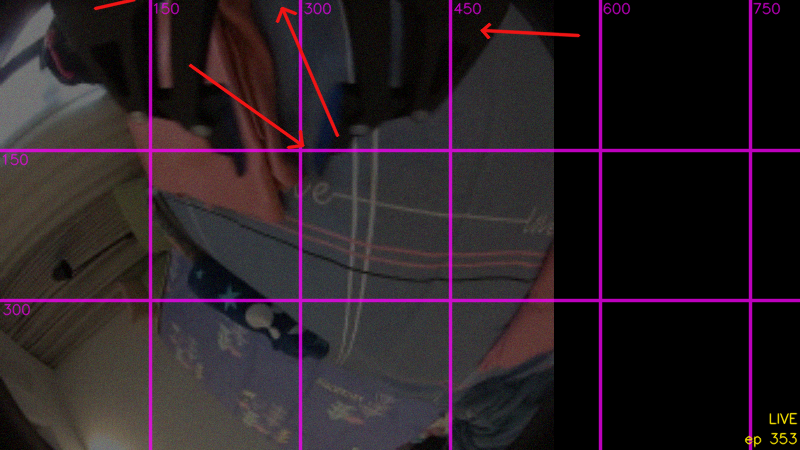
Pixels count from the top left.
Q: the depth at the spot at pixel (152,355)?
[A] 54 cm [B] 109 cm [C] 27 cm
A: B
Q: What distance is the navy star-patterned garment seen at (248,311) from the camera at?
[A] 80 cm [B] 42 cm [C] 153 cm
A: B
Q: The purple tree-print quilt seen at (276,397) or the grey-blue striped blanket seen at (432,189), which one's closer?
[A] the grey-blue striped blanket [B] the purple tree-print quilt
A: A
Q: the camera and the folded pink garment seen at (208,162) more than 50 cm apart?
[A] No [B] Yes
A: A
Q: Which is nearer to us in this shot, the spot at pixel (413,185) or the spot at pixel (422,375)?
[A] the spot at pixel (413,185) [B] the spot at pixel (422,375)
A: A
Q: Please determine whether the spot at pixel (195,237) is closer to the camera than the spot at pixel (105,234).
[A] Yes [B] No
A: A
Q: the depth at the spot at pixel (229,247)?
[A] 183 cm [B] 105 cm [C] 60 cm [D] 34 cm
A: D
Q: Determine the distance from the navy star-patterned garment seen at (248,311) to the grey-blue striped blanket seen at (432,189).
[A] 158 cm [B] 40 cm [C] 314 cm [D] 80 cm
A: B
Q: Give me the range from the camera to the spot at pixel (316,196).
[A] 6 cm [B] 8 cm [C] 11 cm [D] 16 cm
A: D
